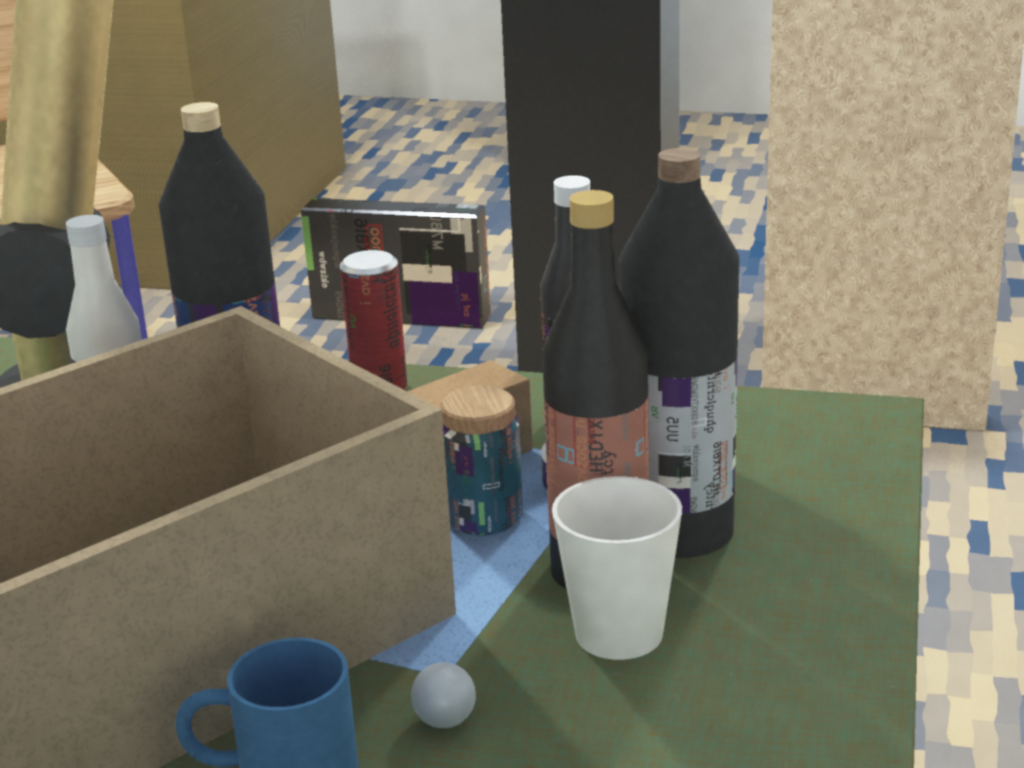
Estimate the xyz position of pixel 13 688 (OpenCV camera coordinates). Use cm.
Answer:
(-29.5, 18.0, 94.4)

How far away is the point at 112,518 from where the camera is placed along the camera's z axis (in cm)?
125.3

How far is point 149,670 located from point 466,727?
0.693 ft

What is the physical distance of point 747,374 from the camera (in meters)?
2.878

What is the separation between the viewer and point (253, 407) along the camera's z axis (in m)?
1.301

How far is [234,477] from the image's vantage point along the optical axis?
1.320m

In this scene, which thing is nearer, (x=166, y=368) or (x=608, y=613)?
(x=608, y=613)

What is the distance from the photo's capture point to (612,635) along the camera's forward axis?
1.108 meters

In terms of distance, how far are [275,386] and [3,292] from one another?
0.998ft

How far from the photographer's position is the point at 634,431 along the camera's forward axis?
3.747ft

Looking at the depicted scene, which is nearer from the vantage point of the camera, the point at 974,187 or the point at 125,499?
the point at 125,499

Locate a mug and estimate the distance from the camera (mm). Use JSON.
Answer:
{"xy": [281, 729], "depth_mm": 958}

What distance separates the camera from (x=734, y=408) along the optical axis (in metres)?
1.206

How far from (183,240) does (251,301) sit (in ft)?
0.251

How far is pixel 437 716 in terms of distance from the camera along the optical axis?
1039 mm

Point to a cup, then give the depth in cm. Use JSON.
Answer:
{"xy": [618, 571], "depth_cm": 107.6}

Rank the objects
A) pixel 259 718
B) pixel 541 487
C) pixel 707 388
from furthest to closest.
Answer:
pixel 541 487 → pixel 707 388 → pixel 259 718

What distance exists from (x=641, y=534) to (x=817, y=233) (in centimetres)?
151.0

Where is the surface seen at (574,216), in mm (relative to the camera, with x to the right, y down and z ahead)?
(43, -115, 1090)
